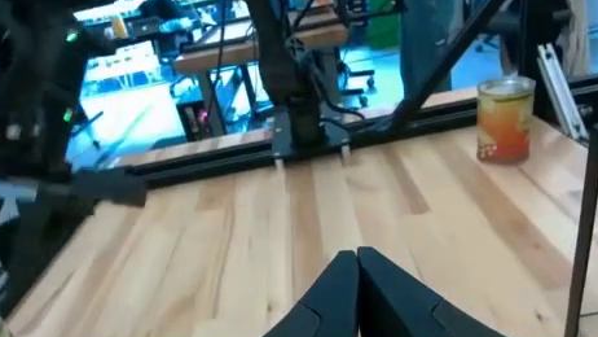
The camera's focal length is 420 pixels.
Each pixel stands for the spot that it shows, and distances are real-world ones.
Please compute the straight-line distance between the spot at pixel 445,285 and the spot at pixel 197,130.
Close to 233.8 cm.
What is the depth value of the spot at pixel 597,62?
Maybe 281.0 cm.
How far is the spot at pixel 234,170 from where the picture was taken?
It's about 68.4 cm away.
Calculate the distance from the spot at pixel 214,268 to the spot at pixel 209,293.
It's about 3.9 cm.
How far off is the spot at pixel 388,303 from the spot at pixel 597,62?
Best guess: 348.5 cm.
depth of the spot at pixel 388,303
It's 7.2 cm away.
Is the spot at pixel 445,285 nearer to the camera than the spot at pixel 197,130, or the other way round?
It's the spot at pixel 445,285.
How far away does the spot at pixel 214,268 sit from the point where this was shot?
46.4 cm.
